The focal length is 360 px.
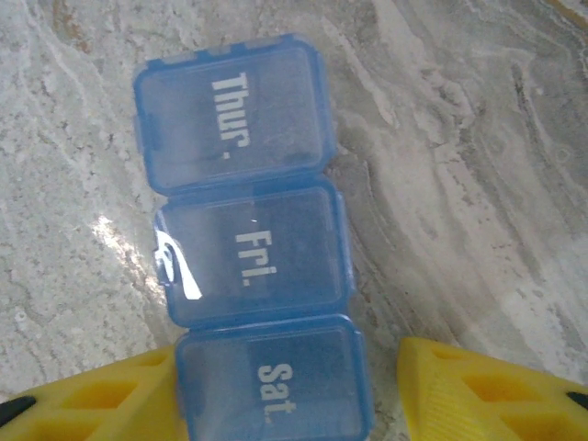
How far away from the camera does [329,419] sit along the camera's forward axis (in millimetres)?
79

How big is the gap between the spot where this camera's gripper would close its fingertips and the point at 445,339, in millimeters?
39

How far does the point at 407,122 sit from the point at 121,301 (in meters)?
0.091

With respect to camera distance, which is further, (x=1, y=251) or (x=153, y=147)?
(x=1, y=251)

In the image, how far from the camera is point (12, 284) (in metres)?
0.101

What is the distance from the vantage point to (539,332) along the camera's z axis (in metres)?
0.092

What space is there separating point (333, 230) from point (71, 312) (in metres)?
0.078

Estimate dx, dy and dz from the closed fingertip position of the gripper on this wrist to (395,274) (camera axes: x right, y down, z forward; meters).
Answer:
(0.025, -0.021, 0.000)

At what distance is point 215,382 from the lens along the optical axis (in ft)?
0.259

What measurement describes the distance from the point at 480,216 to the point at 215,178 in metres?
0.067

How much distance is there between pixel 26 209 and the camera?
0.329ft

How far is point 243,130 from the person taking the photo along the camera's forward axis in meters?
0.080

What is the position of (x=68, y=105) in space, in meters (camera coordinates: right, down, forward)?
(-0.063, -0.032, 0.098)

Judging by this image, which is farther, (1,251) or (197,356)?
(1,251)

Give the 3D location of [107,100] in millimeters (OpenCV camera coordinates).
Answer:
(-52, -33, 98)

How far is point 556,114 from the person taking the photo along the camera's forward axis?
0.295 ft

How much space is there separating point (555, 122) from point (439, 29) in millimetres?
38

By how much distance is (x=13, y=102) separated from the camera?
0.326 feet

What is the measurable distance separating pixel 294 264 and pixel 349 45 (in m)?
0.059

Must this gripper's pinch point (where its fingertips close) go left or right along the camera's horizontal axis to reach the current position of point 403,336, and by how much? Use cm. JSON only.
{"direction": "right", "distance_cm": 2.8}

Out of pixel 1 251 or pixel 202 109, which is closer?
pixel 202 109

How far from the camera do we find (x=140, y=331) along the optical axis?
0.099 metres

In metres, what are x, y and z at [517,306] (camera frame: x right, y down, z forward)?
(0.058, 0.022, 0.092)

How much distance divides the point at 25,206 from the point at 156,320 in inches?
1.94
